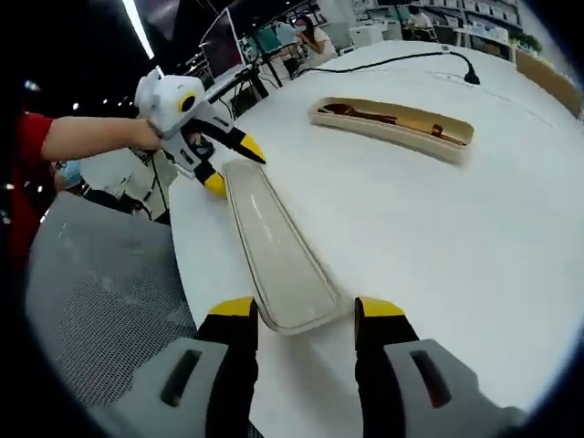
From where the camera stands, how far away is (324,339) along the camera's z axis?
116 millimetres

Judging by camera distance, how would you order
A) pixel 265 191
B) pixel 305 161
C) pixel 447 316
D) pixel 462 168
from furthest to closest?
1. pixel 305 161
2. pixel 265 191
3. pixel 462 168
4. pixel 447 316

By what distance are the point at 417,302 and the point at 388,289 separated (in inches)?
0.95

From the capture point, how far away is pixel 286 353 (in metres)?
0.119

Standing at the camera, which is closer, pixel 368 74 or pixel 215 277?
pixel 215 277

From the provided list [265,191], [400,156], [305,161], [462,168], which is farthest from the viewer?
[305,161]

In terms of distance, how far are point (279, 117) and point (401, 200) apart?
32.2 centimetres

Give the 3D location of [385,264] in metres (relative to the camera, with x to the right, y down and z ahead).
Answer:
(0.062, 0.038, 0.130)

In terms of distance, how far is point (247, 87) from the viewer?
1.702 m

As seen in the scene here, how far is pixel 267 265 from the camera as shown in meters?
0.144

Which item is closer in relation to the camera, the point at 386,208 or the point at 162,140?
the point at 386,208

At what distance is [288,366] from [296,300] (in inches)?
2.25

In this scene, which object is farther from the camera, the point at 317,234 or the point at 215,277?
the point at 215,277

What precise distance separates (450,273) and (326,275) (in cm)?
9.4

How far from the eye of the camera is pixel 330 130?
0.258m

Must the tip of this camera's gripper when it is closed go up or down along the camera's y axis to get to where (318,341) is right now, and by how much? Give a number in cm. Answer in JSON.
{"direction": "down", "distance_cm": 3.7}

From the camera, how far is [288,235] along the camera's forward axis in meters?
0.163

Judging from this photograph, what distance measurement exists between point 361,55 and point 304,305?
31.13 inches

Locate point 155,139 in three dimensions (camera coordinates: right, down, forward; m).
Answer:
(-0.199, -0.101, 0.193)

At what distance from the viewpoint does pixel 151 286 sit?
196mm

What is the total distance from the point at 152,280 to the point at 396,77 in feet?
1.899

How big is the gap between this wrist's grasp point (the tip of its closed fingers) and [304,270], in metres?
0.020

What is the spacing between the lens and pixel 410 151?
0.177 metres

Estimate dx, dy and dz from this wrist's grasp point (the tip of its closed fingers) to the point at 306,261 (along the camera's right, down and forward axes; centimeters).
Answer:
(-0.8, -1.8, 1.8)

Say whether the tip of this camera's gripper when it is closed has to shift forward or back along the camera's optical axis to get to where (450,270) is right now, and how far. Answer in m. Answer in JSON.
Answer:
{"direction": "back", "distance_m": 0.025}

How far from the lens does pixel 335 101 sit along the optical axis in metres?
0.264

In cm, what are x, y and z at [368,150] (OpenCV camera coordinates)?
(7.7, -7.3, 20.5)
